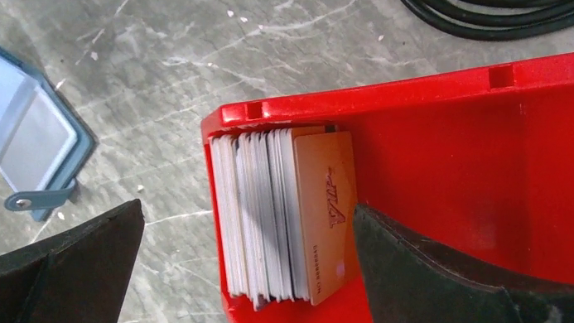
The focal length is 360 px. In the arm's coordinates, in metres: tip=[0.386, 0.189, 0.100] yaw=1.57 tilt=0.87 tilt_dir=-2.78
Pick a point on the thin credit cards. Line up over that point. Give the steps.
Thin credit cards: pixel (262, 214)
Spot straight below the gripper: (272, 200)
Gap right in the picture ≈ -0.006 m
Gap up in the picture ≈ -0.008 m
Picture right, in the arm's axes = (cos(yaw), sin(yaw)) = (cos(1.57), sin(1.57)) = (0.001, 1.000)
Picture up, in the arm's axes = (-sin(yaw), cos(yaw)) = (-1.000, 0.001)
Move = gap right · picture right + gap up · picture up = -0.006 · (0.001, 1.000) + (-0.008) · (-1.000, 0.001) = (0.008, -0.006) m
Goal = tip + move = (0.386, 0.189) + (0.008, -0.006) = (0.394, 0.183) m
Length of the move = √(0.008² + (-0.006)²) = 0.010 m
Already lined up (within 0.02 m)? 0.010 < 0.02, so yes
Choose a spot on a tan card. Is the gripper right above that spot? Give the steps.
Tan card: pixel (324, 209)
Spot straight below the gripper: (272, 200)
Gap right in the picture ≈ 0.022 m
Gap up in the picture ≈ -0.007 m
Picture right, in the arm's axes = (cos(yaw), sin(yaw)) = (cos(1.57), sin(1.57)) = (0.001, 1.000)
Picture up, in the arm's axes = (-sin(yaw), cos(yaw)) = (-1.000, 0.001)
Move = gap right · picture right + gap up · picture up = 0.022 · (0.001, 1.000) + (-0.007) · (-1.000, 0.001) = (0.007, 0.022) m
Goal = tip + move = (0.386, 0.189) + (0.007, 0.022) = (0.393, 0.211) m
Length of the move = √(0.007² + 0.022²) = 0.023 m
Lined up (within 0.02 m)? 0.023 ≥ 0.02, so no
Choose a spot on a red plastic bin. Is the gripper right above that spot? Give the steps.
Red plastic bin: pixel (473, 160)
Spot straight below the gripper: (272, 200)
Gap right in the picture ≈ 0.094 m
Gap up in the picture ≈ 0.019 m
Picture right, in the arm's axes = (cos(yaw), sin(yaw)) = (cos(1.57), sin(1.57)) = (0.001, 1.000)
Picture up, in the arm's axes = (-sin(yaw), cos(yaw)) = (-1.000, 0.001)
Move = gap right · picture right + gap up · picture up = 0.094 · (0.001, 1.000) + 0.019 · (-1.000, 0.001) = (-0.019, 0.094) m
Goal = tip + move = (0.386, 0.189) + (-0.019, 0.094) = (0.367, 0.283) m
Length of the move = √((-0.019)² + 0.094²) = 0.096 m
Lined up (within 0.02 m)? 0.096 ≥ 0.02, so no
